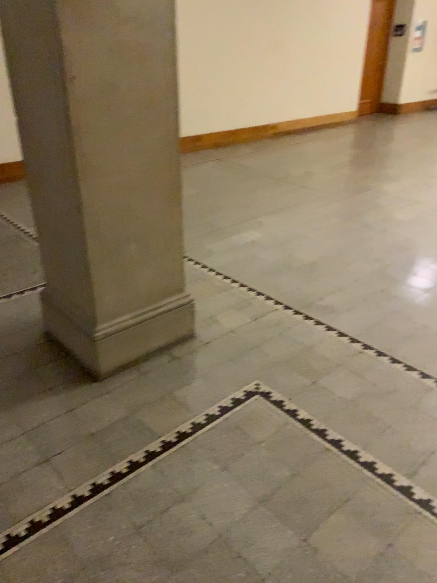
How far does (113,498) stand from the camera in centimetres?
174

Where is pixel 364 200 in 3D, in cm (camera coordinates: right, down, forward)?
(147, -85, 484)

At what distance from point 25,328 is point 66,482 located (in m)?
1.20

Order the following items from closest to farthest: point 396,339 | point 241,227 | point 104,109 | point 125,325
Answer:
point 104,109 < point 125,325 < point 396,339 < point 241,227

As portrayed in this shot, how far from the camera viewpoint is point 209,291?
3162mm

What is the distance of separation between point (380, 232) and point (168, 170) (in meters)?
2.52

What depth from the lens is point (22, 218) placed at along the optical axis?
4328 mm

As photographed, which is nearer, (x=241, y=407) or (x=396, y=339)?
(x=241, y=407)

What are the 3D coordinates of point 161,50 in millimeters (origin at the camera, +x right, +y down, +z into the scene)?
(-226, -948, 1947)

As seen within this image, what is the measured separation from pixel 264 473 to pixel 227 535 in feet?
0.97

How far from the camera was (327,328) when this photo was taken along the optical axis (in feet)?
9.08

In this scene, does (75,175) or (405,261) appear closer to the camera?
(75,175)

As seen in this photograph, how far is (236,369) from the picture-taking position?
2.44m

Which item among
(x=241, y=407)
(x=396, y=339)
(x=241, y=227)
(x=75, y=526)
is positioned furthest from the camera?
(x=241, y=227)

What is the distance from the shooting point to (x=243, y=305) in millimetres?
3000

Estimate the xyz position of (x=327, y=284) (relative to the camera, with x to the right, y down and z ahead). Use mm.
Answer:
(744, -3, 3258)

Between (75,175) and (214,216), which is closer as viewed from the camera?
(75,175)

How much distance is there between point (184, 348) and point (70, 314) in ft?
2.05

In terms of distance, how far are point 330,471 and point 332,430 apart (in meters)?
0.22

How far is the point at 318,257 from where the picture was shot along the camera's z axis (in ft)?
12.0

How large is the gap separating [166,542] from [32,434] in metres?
0.77

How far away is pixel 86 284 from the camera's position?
2213mm

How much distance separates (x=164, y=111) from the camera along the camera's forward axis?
2074 mm
